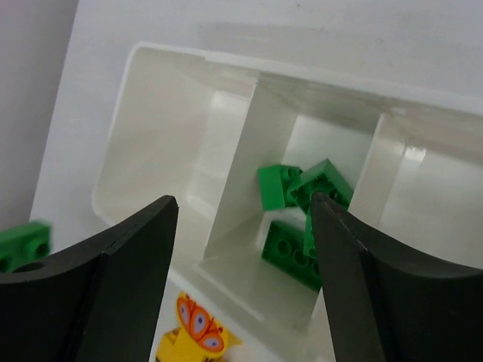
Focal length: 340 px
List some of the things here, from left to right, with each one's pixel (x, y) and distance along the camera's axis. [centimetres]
1. yellow toy brick: [199, 337], 27.4 cm
2. green toy brick: [274, 180], 23.3 cm
3. green toy brick: [283, 247], 25.4 cm
4. green toy brick: [323, 177], 21.6 cm

